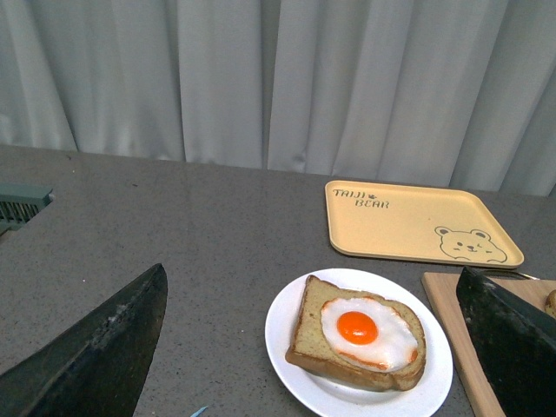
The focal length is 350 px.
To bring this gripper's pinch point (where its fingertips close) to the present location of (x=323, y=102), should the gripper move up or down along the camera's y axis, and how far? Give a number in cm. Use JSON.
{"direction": "up", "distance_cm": 23.7}

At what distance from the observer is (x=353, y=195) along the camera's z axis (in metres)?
0.691

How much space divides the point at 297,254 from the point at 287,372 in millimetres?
216

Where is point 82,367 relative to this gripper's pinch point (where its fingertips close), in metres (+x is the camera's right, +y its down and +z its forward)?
(-0.045, 0.007, -0.039)

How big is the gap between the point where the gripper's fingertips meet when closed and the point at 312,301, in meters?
0.290

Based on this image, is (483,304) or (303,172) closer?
(483,304)

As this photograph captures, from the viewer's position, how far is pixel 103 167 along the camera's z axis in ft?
2.424

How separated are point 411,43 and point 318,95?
0.184 meters

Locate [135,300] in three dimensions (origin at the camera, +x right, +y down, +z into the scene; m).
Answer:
(-0.033, 0.020, 0.080)

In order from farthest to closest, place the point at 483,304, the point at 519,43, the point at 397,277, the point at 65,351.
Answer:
the point at 519,43 → the point at 397,277 → the point at 483,304 → the point at 65,351

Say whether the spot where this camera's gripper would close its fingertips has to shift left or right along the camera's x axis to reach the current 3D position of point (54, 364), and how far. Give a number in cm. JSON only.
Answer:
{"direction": "left", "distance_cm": 4.9}

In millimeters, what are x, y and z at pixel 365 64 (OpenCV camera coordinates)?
(155, -264, 612)

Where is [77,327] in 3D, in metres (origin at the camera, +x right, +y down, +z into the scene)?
(-0.041, 0.024, 0.071)

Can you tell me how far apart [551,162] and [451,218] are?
276mm

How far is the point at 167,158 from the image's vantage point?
0.793m

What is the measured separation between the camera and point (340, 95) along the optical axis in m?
0.666

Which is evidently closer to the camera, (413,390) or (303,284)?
(413,390)

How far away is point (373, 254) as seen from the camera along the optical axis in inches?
21.07

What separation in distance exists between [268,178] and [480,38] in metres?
0.456

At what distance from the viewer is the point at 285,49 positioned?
61.8 cm

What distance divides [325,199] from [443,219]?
222 millimetres

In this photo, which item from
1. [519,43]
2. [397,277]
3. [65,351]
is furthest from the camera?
[519,43]

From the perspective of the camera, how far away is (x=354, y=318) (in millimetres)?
371

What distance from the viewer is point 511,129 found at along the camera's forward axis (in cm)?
67.0

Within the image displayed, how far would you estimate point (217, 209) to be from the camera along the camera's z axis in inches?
24.59

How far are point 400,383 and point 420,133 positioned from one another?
506 mm
